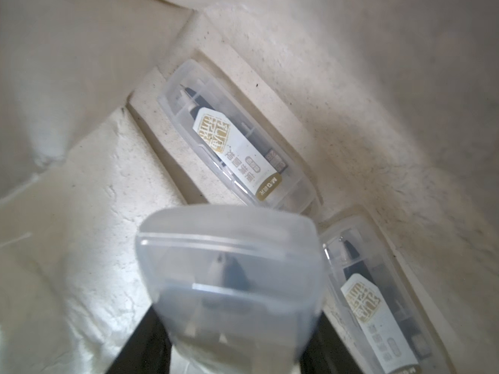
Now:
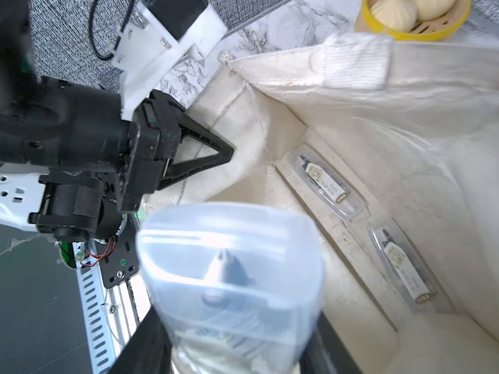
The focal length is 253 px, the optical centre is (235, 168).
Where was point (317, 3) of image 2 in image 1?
out of view
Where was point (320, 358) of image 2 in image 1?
on the gripper
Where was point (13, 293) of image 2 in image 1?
out of view
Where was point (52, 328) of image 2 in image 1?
out of view
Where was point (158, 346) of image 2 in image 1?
on the gripper
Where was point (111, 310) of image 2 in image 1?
out of view
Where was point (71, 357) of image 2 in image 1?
out of view
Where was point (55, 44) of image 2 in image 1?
out of view
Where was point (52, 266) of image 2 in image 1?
out of view
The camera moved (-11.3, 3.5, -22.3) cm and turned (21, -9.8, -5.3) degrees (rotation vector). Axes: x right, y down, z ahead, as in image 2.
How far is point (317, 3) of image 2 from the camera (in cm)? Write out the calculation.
Same point in image 1: out of view, so can't triangulate
Depth by eye: about 57.2 cm
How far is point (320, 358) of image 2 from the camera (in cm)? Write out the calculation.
Same point in image 1: it moves with the camera, so can't triangulate
Depth by eye: about 7.2 cm
